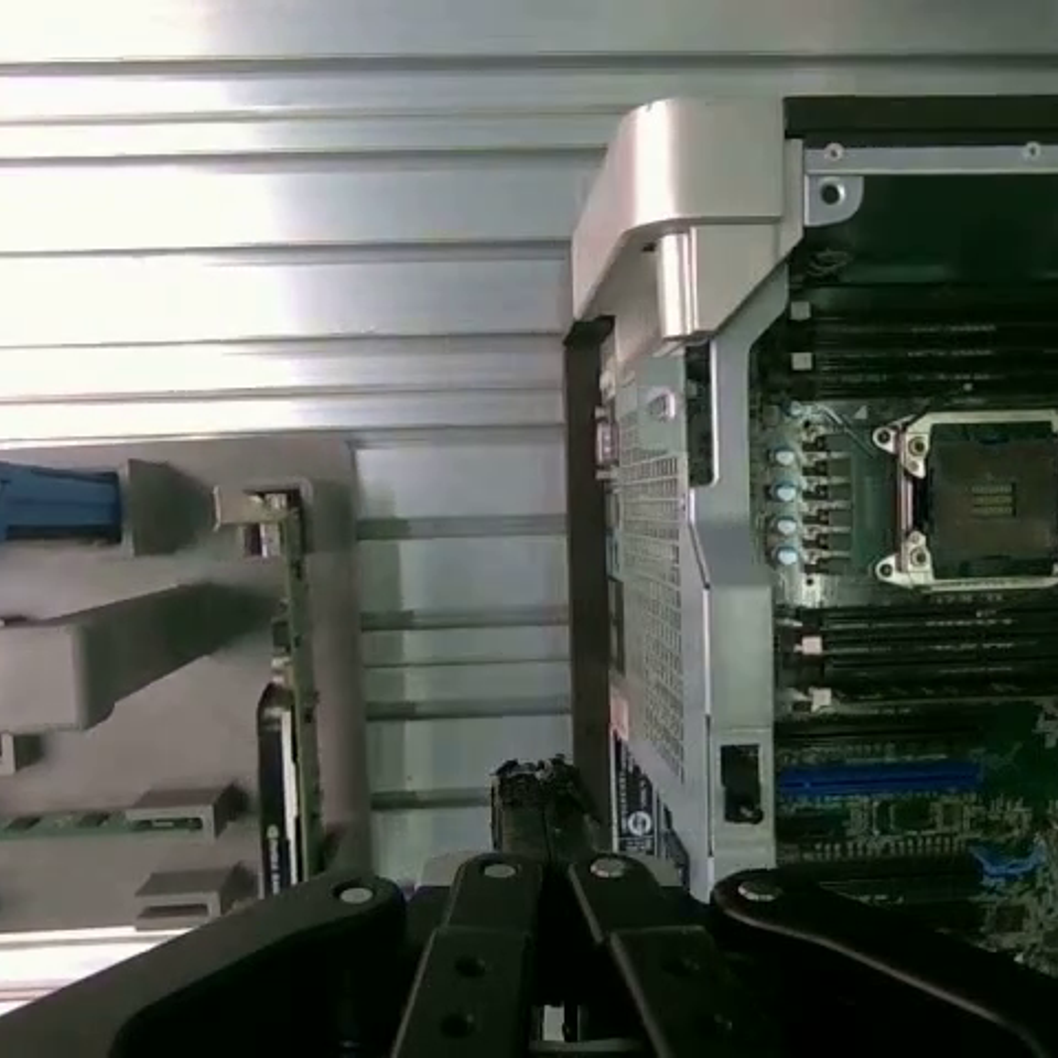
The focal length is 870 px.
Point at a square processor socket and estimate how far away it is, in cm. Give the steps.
Location: (995, 494)
Edges: (986, 413), (986, 589)
Size in the image = 589 - 413 = 176 px
Actual size ~ 7.4 cm
Depth = focal length * actual size / size in the image = 870 * 7.4 / 176 = 36.6 cm
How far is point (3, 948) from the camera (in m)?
0.377
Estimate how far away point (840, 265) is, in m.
0.338
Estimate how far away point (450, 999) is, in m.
0.079
